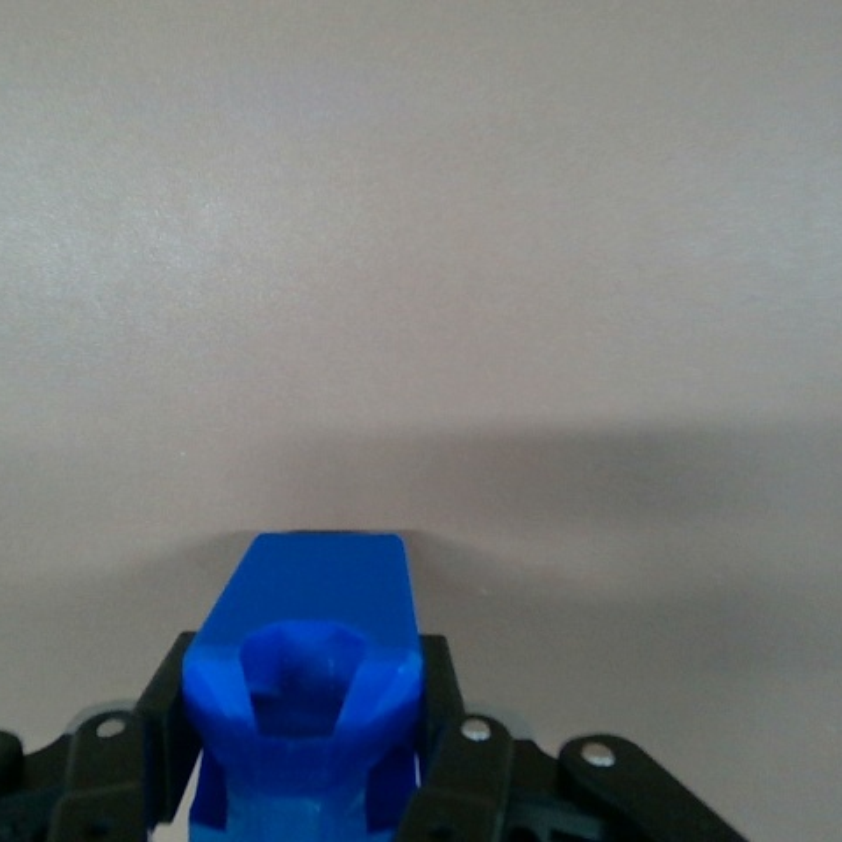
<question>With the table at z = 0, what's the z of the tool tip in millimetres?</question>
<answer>To bring its tips level with the table, the hand must descend 67 mm.</answer>
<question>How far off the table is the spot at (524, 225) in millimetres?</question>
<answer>Measured up from the table, the spot at (524, 225) is at 0 mm.</answer>
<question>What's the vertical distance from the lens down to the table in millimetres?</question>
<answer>The camera is 214 mm above the table.</answer>
